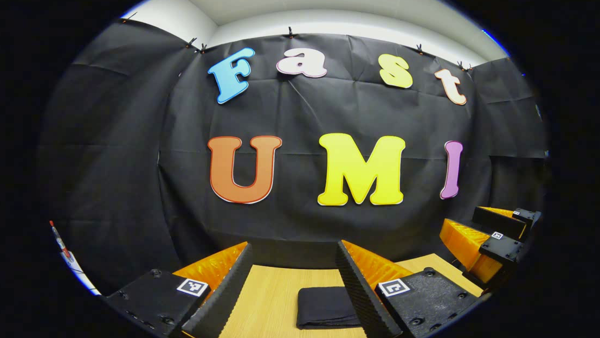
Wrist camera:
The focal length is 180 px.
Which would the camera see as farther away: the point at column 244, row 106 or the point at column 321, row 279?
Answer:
point at column 244, row 106
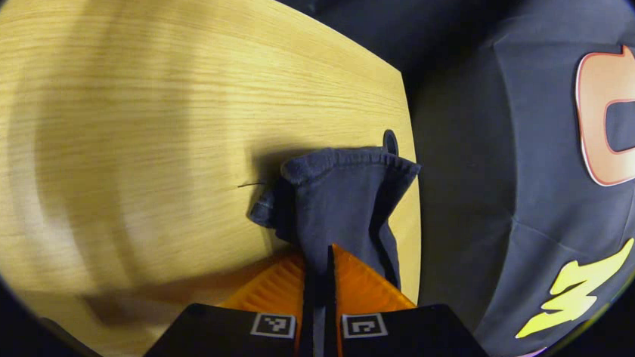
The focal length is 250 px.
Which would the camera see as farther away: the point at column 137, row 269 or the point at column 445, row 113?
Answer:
point at column 445, row 113
